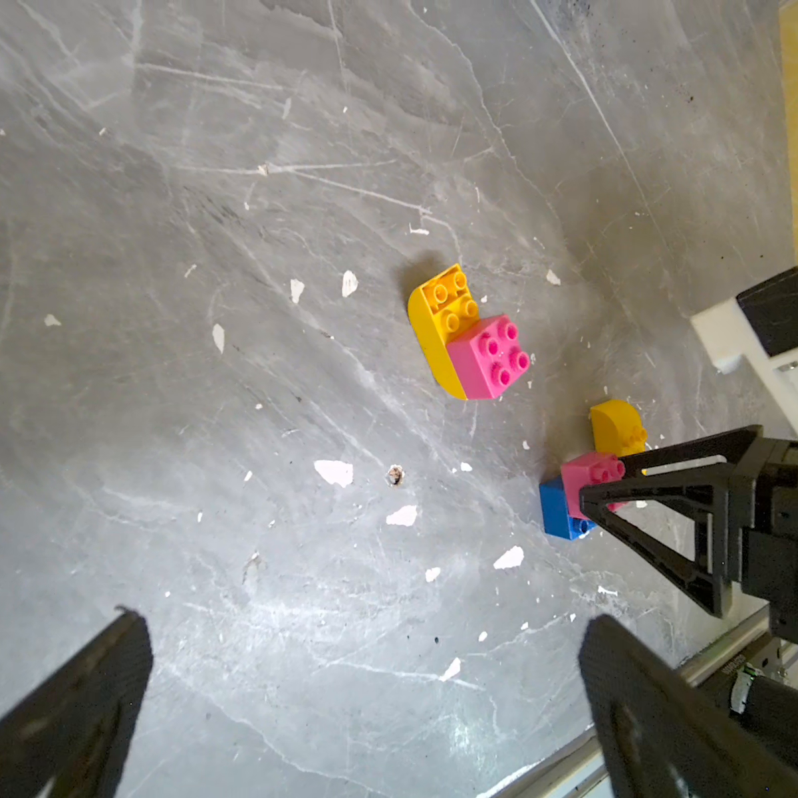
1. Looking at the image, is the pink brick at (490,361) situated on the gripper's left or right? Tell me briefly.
Right, I think.
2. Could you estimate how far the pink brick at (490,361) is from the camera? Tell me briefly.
Depth: 8.9 inches.
